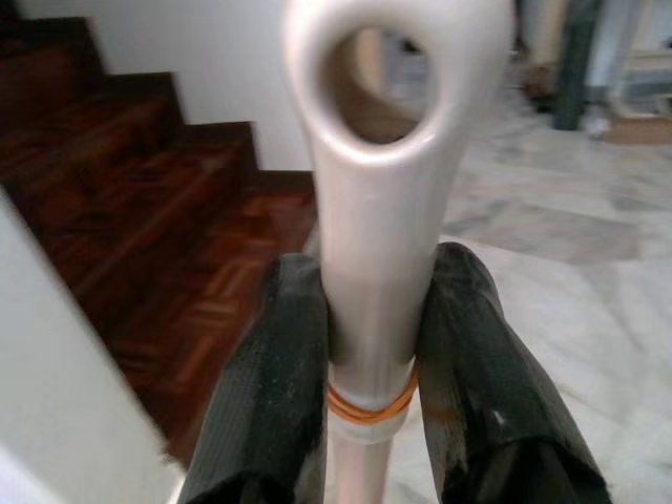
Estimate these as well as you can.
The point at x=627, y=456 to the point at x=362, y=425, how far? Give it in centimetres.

approx 94.2 cm

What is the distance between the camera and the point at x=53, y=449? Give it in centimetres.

Depth: 53.6 cm.

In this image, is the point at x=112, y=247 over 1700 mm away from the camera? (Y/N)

N.

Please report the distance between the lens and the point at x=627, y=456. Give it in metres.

Maybe 0.799 m.

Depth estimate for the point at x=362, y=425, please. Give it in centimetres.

The camera is 10.3 cm from the point at x=362, y=425.

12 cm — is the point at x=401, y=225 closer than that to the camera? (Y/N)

Y.

